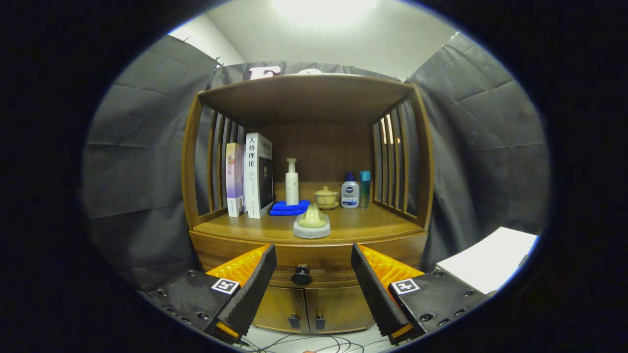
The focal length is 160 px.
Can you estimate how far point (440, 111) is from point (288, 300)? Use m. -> 1.53m
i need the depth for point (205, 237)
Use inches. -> 11in
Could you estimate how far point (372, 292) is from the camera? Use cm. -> 8cm
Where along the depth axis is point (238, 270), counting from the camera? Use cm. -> 9cm
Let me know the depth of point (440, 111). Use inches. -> 34in
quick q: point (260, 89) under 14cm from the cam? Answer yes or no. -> no
